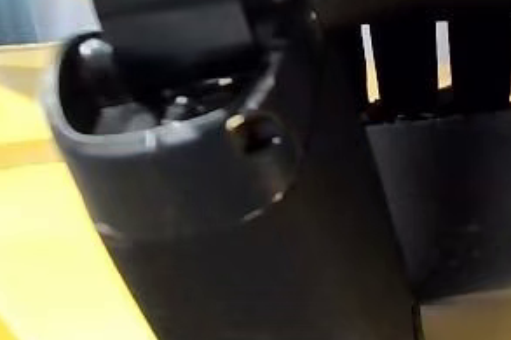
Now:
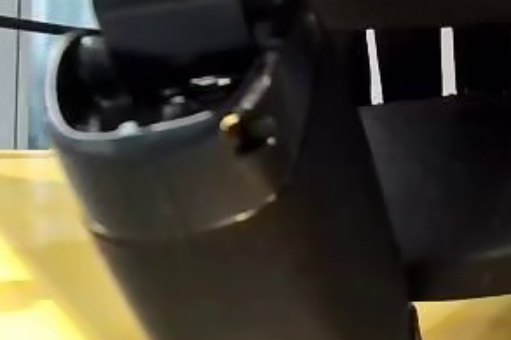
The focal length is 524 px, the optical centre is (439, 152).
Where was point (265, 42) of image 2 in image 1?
on the gripper
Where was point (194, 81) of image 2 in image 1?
on the gripper
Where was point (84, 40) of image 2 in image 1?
on the gripper
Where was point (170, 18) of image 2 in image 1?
on the gripper
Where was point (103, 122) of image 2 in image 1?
on the gripper
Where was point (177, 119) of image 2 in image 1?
on the gripper
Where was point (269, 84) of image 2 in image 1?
on the gripper
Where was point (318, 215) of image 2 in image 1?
on the gripper
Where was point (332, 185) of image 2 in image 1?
on the gripper
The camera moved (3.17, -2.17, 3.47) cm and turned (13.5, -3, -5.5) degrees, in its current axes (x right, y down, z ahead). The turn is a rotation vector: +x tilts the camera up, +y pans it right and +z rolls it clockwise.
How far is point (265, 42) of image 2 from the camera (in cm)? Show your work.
In image 1: it moves with the camera, so can't triangulate
Depth ≈ 5.9 cm
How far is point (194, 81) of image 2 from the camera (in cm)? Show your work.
In image 1: it moves with the camera, so can't triangulate
Depth ≈ 6.0 cm
